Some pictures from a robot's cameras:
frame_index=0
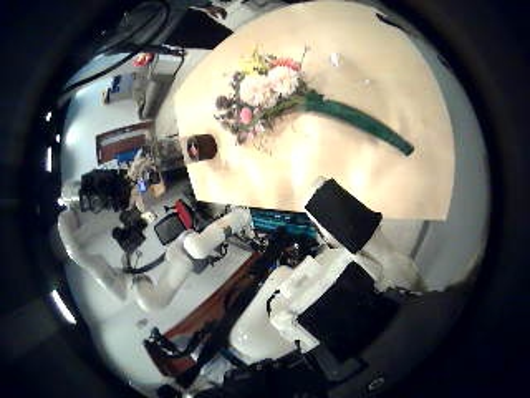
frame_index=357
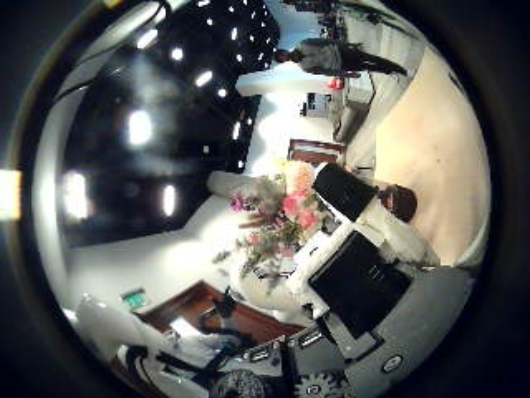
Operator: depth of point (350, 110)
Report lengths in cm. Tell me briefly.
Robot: Maybe 193.4 cm.
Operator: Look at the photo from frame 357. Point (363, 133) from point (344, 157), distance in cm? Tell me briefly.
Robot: 174.8 cm or so.
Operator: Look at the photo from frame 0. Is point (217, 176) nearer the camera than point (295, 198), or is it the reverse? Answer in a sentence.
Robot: Point (295, 198) is the nearer one.
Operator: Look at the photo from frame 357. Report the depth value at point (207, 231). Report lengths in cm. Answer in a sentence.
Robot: It's roughly 262.2 cm from the lens.
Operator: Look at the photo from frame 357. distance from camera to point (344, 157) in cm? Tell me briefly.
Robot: About 121.0 cm from the camera.
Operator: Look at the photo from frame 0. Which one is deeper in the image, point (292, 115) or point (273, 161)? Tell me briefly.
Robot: point (273, 161)
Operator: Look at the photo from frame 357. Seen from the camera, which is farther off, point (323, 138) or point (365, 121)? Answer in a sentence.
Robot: Point (323, 138) is more distant.
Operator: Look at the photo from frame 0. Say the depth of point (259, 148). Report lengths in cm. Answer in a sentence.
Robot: It's roughly 39.8 cm from the lens.
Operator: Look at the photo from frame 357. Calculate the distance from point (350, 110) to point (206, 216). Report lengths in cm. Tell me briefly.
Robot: roughly 414.5 cm
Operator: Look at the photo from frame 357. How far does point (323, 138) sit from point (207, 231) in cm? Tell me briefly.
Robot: Around 447.3 cm.
